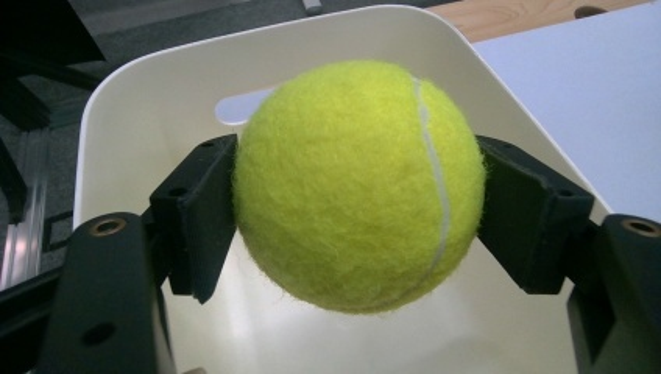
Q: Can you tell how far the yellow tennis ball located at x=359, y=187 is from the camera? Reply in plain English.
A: Estimated at 7.7 centimetres.
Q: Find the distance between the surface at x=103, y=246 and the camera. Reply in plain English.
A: That's 6.6 centimetres.
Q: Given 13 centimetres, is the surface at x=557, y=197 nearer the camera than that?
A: Yes
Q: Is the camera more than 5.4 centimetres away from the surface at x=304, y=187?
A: Yes
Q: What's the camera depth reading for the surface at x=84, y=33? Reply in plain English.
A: Close to 96.1 centimetres.
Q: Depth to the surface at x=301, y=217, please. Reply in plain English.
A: That's 8.2 centimetres.
